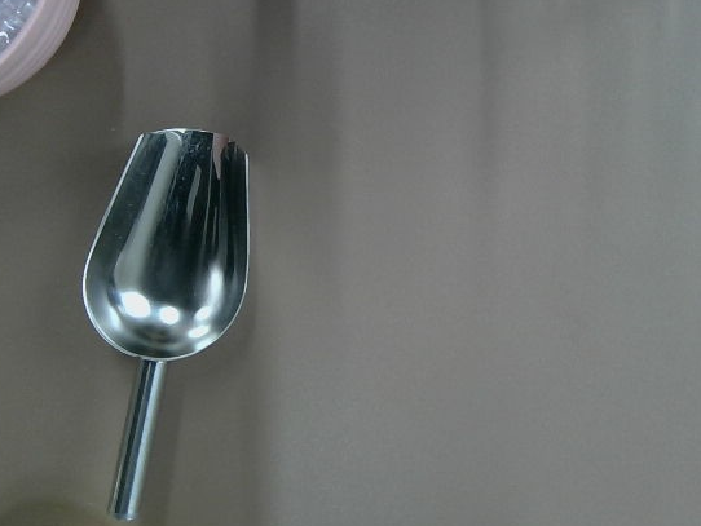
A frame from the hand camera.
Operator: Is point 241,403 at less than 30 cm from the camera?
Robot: nope
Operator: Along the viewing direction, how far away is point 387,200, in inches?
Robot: 15.7 in
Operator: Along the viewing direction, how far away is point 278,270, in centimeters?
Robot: 40.1 cm
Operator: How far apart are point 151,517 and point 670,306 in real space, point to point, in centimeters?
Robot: 37.9 cm
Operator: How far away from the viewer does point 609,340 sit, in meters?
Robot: 0.405 m
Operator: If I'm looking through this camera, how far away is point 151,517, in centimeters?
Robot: 41.3 cm
